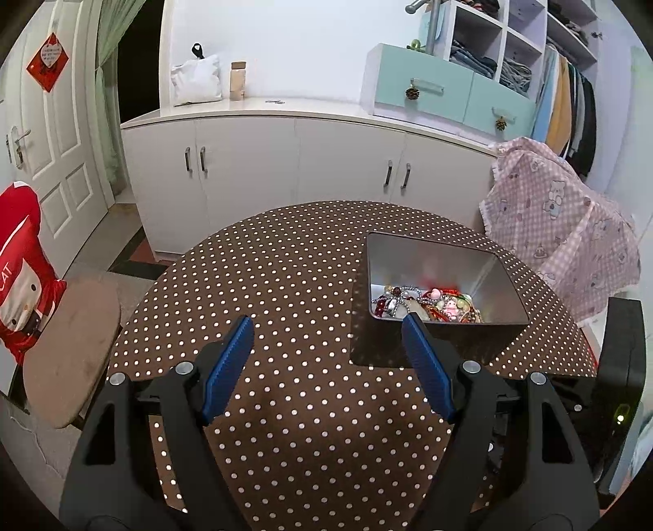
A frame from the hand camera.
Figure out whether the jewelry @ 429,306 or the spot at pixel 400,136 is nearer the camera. the jewelry @ 429,306
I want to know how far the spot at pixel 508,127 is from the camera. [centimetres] 75.3 centimeters
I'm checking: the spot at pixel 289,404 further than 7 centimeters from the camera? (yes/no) yes
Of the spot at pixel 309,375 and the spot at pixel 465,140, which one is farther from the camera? the spot at pixel 465,140
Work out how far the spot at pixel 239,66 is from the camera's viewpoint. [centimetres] 84.8 centimeters
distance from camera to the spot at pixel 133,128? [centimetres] 69.0 centimeters
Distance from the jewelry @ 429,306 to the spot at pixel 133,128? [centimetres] 112.3 centimeters
